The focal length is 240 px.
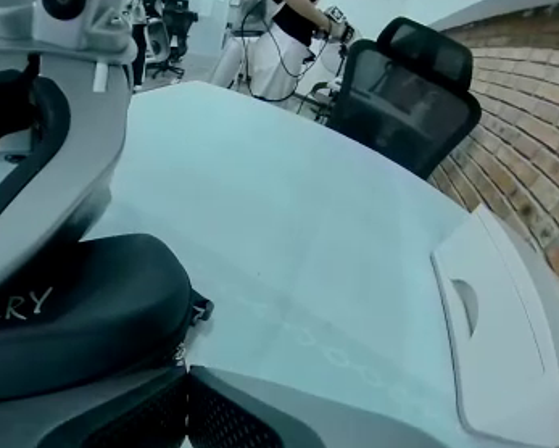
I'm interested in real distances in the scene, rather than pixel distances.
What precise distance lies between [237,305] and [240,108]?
0.386 meters

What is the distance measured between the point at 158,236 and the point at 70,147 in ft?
0.301

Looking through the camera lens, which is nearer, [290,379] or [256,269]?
[290,379]

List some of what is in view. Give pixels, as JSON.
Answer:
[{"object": "white dispenser box", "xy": [514, 332]}, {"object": "black zip-up glasses case", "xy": [39, 316]}, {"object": "office chair", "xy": [409, 91]}]

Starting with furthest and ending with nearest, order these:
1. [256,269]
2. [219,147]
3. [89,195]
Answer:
[219,147] > [256,269] > [89,195]

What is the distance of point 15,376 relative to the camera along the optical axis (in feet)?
0.131

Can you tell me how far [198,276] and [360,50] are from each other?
1.055 m

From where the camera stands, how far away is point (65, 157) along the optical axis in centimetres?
7.3

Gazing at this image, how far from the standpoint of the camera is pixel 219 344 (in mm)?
122

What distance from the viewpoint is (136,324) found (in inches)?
2.84

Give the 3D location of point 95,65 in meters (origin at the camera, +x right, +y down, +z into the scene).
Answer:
(-0.083, -0.084, 0.087)

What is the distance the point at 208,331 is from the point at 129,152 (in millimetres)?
203

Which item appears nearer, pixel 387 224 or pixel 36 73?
pixel 36 73

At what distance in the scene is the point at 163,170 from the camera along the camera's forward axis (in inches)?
8.42

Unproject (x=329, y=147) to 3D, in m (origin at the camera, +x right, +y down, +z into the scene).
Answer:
(0.087, -0.128, 0.425)

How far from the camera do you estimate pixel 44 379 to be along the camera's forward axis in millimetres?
45

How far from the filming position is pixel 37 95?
7.1 cm

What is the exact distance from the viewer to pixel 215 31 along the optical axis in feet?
10.093
